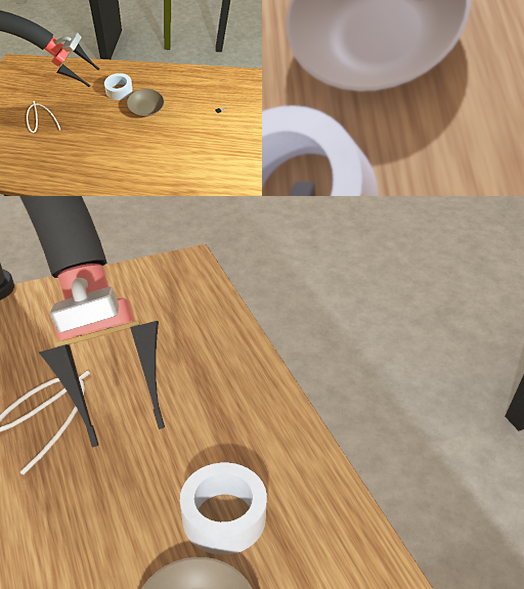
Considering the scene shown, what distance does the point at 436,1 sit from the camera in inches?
14.25

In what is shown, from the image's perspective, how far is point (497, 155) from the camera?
0.307 m

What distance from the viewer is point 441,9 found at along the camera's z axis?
356 millimetres

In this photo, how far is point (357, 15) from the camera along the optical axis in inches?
14.91

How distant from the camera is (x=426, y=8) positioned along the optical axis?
368 millimetres

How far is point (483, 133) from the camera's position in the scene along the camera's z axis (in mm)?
316

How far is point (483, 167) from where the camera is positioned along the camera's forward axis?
0.305 metres

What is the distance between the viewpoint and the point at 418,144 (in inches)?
12.66
